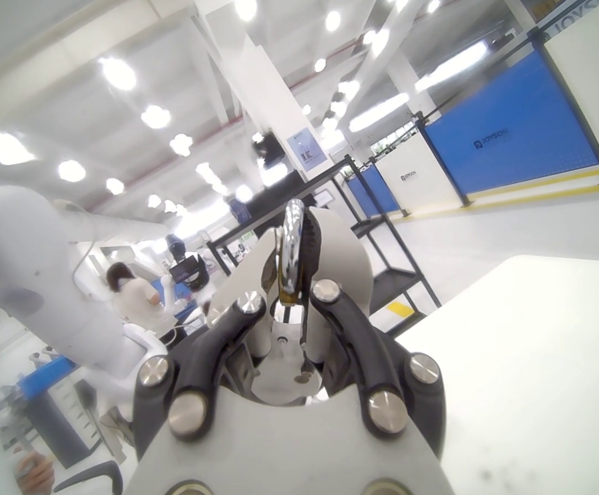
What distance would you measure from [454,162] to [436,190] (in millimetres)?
641

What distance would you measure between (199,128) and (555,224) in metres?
5.65

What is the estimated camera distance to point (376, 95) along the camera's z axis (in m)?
6.25

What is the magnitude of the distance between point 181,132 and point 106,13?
235.4 cm

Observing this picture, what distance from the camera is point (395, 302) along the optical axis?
2.12 meters

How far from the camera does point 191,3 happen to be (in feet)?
9.31

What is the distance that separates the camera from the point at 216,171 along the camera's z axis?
6.14 m

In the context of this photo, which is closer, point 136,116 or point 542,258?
point 542,258

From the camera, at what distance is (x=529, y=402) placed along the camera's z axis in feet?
1.09

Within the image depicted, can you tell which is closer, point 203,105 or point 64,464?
point 64,464

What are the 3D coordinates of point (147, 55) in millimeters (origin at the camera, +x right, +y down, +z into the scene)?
(-2108, -2640, 3351)

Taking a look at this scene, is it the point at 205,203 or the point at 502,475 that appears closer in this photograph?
the point at 502,475

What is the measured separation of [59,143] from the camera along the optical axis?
12.455ft

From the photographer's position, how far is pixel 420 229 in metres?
3.51

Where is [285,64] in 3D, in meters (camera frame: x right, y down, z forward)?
(-0.278, -3.373, 4.627)

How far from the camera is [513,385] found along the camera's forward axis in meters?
0.37

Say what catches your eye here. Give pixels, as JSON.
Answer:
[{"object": "lock", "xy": [290, 263]}]

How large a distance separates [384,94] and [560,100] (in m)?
5.31
